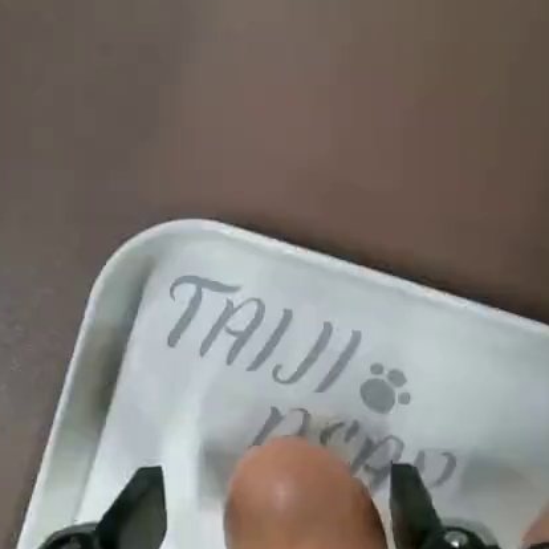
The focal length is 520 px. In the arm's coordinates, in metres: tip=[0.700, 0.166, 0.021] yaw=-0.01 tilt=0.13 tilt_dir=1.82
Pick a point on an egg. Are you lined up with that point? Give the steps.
Egg: at (304, 519)
Spot straight below the gripper: (281, 479)
Offset right in the picture ≈ 0.008 m
Offset up in the picture ≈ -0.001 m
Picture right, in the arm's axes = (cos(yaw), sin(yaw)) = (cos(-0.01), sin(-0.01)) = (1.000, -0.010)
Picture up, in the arm's axes = (-sin(yaw), cos(yaw)) = (0.010, 1.000)
Move = offset right · picture right + offset up · picture up = 0.008 · (1.000, -0.010) + (-0.001) · (0.010, 1.000) = (0.008, -0.001) m
New position = tip + move = (0.700, 0.166) + (0.008, -0.001) = (0.708, 0.165) m
Length of the move = √(0.008² + (-0.001)²) = 0.008 m
Lined up (within 0.02 m)? 0.008 < 0.02, so yes
